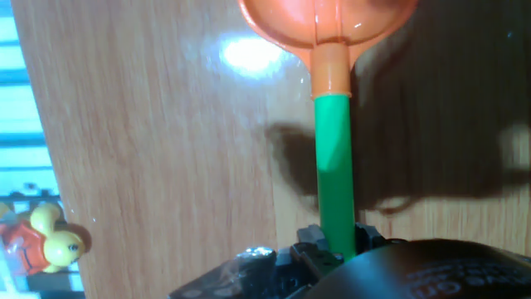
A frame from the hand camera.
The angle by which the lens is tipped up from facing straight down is 20 degrees.
